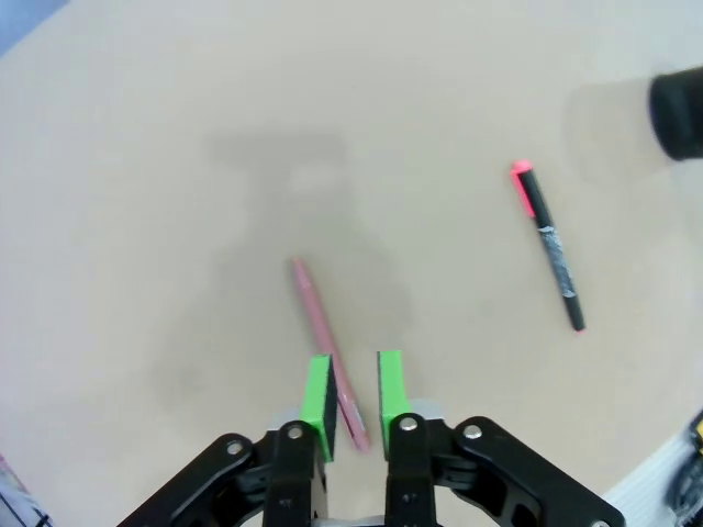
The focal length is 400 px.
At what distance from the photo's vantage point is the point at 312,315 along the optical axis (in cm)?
24.6

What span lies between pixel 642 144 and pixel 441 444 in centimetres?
31.1

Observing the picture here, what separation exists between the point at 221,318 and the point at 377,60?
189mm

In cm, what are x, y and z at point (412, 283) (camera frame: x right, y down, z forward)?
(3.8, 0.8, 25.2)

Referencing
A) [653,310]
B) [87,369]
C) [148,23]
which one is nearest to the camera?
[148,23]

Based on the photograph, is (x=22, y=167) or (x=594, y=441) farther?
(x=594, y=441)

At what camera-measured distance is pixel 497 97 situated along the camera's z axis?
0.786 feet

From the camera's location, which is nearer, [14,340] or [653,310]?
[14,340]

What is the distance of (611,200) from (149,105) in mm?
336

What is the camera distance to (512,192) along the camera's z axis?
0.824ft

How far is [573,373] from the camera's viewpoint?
282mm

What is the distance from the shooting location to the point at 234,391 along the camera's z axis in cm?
24.8

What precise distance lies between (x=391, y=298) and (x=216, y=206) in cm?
12.2

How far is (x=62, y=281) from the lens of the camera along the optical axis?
0.220 metres

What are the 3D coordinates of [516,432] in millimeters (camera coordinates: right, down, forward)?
(130, 128, 282)

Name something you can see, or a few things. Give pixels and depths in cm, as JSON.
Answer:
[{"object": "brownish-red pen", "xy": [323, 337], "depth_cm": 24.7}, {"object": "dark pen", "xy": [547, 244], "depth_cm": 25.4}]

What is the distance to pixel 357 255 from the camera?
9.61 inches

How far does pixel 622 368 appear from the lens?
0.290 metres
